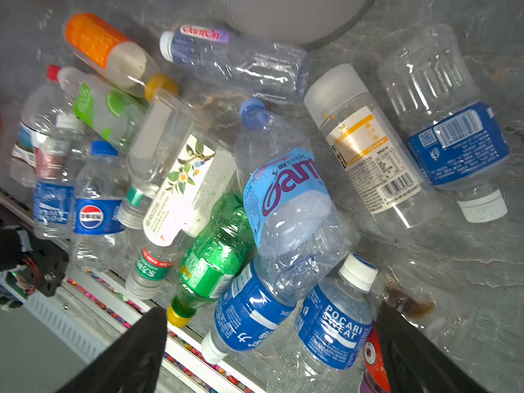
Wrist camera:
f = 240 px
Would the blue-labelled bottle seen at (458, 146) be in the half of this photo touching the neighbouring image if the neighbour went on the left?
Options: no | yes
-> no
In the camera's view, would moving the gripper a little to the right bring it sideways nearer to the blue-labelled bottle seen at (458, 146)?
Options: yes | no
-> yes
